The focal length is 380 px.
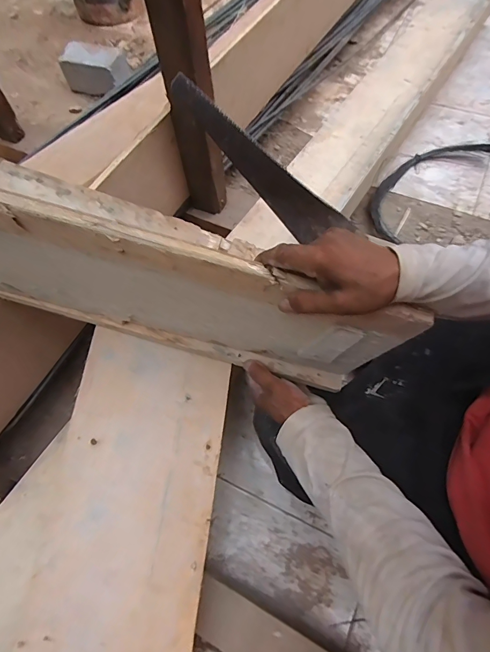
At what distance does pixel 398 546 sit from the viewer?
361 millimetres

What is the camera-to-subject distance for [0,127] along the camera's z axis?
0.994 m

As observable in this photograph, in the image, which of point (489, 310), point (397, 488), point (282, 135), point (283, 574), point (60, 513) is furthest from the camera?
point (282, 135)

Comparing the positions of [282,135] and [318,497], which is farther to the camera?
[282,135]

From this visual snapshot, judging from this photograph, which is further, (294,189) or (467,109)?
(467,109)

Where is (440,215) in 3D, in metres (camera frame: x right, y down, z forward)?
(0.483, -0.273, 0.938)

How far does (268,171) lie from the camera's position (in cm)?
58.6

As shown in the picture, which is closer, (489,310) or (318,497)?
(489,310)

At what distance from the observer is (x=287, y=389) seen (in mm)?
505

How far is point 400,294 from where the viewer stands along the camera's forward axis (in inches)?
14.10

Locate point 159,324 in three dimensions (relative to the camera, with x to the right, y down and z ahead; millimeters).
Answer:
(-116, -3, 518)

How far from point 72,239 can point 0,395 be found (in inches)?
15.50

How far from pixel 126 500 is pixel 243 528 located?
0.792 feet

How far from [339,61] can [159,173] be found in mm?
893

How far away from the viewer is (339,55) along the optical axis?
1.224 metres

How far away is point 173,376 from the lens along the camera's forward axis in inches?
21.44

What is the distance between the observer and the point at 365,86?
3.499ft

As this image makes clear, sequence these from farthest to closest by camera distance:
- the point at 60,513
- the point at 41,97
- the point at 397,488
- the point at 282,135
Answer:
the point at 41,97 > the point at 282,135 > the point at 60,513 > the point at 397,488

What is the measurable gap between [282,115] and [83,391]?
0.992m

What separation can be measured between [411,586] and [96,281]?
1.421 ft

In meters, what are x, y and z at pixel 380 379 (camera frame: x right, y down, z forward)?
(0.199, 0.079, 0.560)

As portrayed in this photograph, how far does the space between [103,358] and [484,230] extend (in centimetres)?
89.9

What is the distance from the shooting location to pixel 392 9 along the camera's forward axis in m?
1.393
